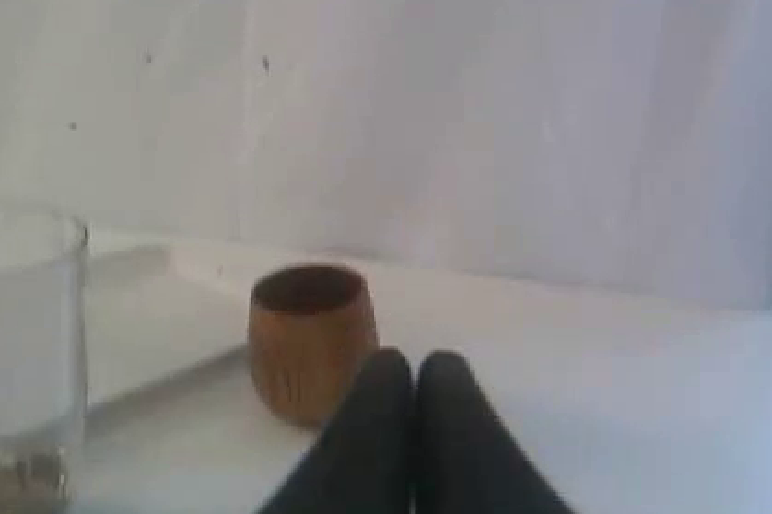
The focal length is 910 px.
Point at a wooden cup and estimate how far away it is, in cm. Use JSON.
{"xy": [314, 327], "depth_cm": 49.9}
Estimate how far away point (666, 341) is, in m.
0.686
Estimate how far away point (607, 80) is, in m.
0.707
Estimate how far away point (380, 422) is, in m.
0.095
